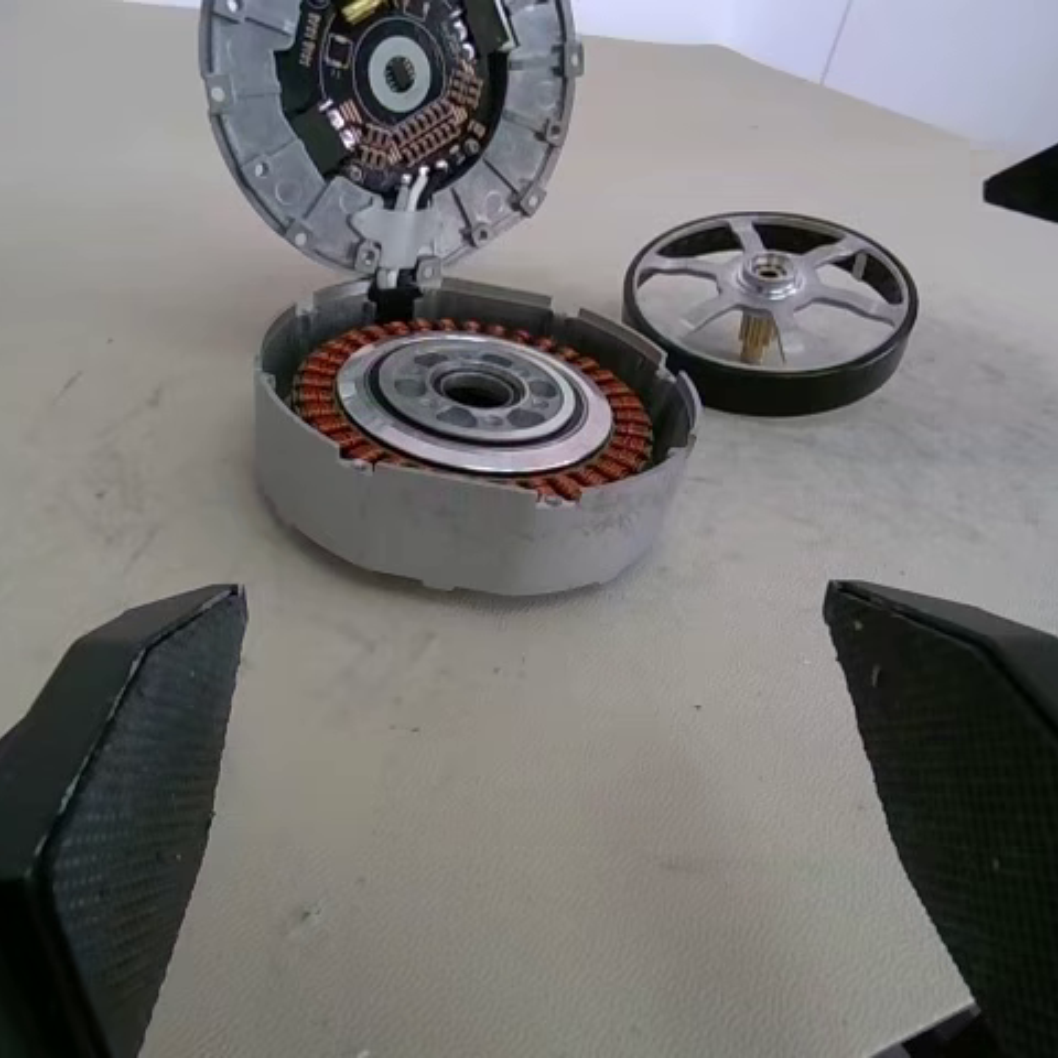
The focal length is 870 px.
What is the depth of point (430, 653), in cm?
16.0
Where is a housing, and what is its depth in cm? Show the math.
Pixel: (472, 450)
Opposite edges: (256, 384), (677, 489)
Size in the image = sqrt((677 - 256)^2 + (489 - 384)^2) = 434 px
Actual size: about 8.6 cm
Distance from the camera = focal length * actual size / size in the image = 870 * 8.6 / 434 = 17.2 cm
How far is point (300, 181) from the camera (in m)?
0.198
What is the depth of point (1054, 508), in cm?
22.9
